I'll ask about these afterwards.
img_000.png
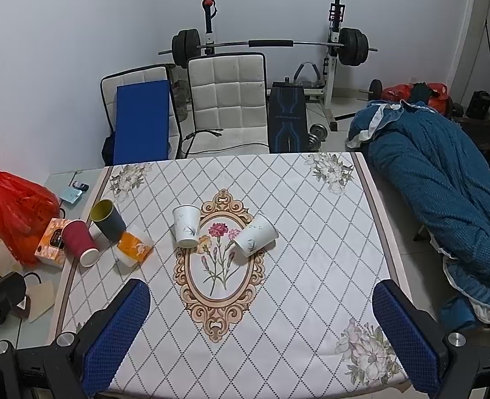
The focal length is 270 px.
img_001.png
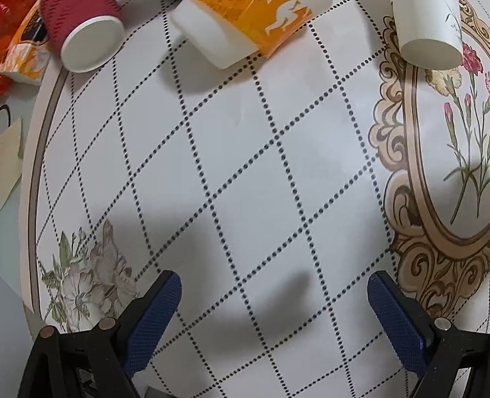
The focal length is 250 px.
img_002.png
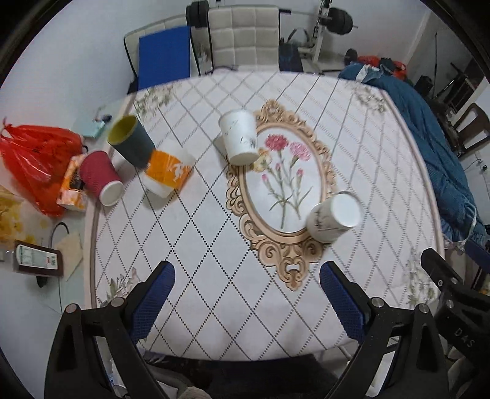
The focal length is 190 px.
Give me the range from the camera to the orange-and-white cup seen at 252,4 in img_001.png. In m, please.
0.10m.
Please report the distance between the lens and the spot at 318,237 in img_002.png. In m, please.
0.29m.
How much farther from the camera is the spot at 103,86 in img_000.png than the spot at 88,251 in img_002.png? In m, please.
0.91m.
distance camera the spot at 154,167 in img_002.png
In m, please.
0.27m.
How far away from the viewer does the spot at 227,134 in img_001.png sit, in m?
0.16m.
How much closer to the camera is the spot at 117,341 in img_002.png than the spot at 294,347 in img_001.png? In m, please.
0.12m.
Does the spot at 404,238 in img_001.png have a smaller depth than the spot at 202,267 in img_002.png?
Yes.
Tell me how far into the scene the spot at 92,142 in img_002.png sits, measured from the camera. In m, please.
0.39m.
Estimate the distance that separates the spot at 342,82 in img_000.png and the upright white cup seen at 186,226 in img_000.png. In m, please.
2.37m.
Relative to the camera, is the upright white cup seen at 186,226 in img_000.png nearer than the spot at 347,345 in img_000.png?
No.
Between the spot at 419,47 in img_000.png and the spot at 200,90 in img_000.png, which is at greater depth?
The spot at 419,47 in img_000.png.
